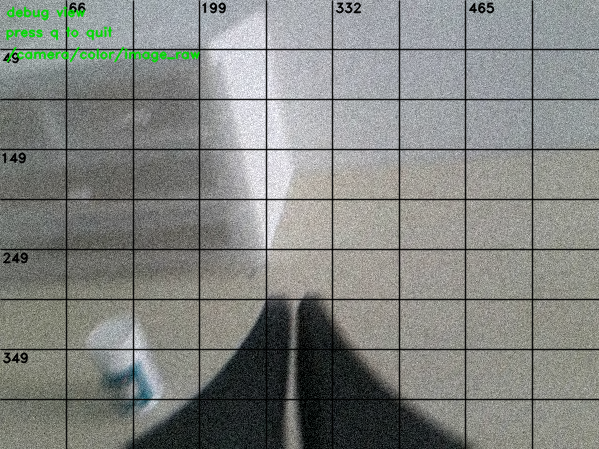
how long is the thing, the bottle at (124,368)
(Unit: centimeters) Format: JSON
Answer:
{"estimate_cm": 7.7}
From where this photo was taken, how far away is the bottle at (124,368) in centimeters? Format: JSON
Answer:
{"estimate_cm": 33.2}
